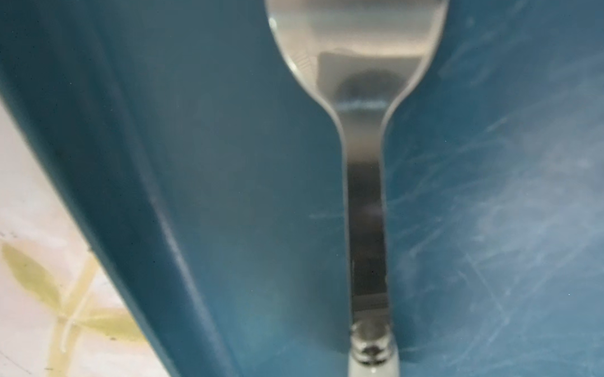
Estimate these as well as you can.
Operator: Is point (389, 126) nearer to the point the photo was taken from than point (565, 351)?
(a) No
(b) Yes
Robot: (b)
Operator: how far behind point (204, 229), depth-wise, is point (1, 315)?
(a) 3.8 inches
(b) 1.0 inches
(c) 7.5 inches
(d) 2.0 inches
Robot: (d)
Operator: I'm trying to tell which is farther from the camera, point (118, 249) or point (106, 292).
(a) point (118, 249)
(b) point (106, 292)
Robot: (b)
